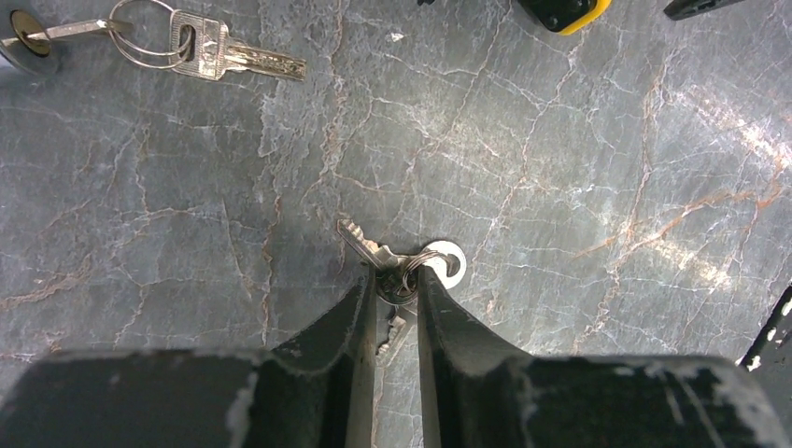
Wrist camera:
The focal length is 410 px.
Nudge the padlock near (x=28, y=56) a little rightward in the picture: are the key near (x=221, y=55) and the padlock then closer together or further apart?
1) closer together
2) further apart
1)

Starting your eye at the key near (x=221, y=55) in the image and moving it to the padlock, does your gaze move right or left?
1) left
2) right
1)

